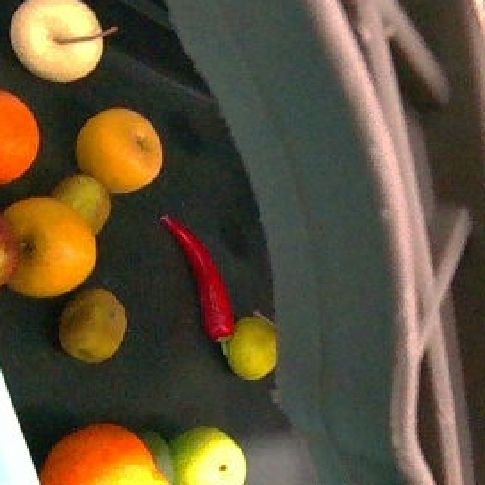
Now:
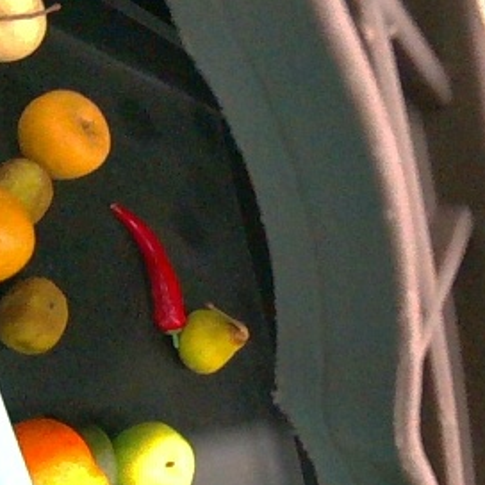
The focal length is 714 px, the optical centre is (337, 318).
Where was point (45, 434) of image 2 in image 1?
[109, 438]
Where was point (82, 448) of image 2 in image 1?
[144, 452]
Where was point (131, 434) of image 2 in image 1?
[186, 438]
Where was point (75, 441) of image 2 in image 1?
[137, 445]
